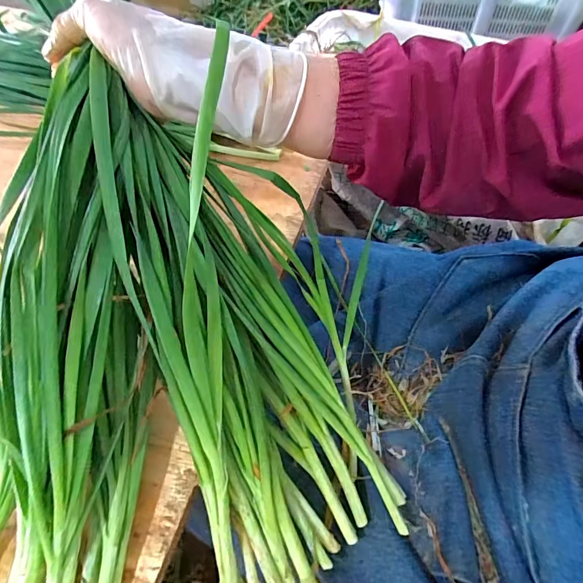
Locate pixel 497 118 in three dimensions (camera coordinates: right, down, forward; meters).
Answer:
(0.125, -0.105, 0.216)

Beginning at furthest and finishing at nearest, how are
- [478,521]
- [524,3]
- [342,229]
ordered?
1. [524,3]
2. [342,229]
3. [478,521]

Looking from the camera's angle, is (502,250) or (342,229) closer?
(502,250)

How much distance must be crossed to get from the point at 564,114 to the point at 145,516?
1.057 ft

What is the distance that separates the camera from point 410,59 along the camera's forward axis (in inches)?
8.79

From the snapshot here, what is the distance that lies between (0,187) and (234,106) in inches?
11.30

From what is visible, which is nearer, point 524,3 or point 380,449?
point 380,449

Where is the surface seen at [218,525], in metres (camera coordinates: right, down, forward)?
(-0.037, 0.121, 0.217)

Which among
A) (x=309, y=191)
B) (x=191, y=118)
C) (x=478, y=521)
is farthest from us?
(x=309, y=191)

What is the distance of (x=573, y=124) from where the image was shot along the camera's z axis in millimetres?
191

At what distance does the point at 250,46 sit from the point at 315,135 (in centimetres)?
6.8

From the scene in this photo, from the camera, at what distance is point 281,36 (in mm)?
1357

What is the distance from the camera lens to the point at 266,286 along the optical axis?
0.266m

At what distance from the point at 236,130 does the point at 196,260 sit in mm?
90

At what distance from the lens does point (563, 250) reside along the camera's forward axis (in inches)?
13.63

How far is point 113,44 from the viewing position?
0.745ft

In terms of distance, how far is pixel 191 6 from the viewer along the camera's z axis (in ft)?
4.587

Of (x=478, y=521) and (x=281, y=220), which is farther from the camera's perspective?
(x=281, y=220)

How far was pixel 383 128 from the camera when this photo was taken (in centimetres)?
23.5

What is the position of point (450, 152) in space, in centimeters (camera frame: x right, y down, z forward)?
(10.3, -9.1, 23.6)

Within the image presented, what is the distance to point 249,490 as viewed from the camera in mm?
231

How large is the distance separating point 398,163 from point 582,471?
0.208m

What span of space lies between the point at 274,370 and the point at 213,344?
0.151 feet
